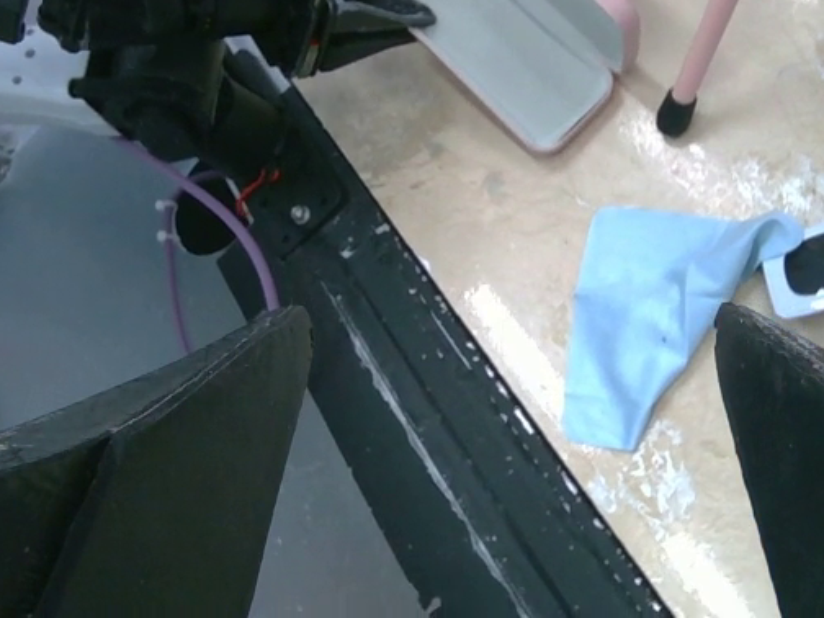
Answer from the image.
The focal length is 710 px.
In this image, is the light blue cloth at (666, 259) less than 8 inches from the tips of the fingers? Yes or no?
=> No
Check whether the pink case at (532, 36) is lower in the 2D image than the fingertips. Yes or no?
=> No
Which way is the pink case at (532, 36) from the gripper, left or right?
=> Right
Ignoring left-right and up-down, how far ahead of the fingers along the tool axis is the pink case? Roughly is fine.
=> About 13 inches
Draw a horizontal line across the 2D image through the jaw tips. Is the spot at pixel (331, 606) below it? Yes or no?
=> Yes
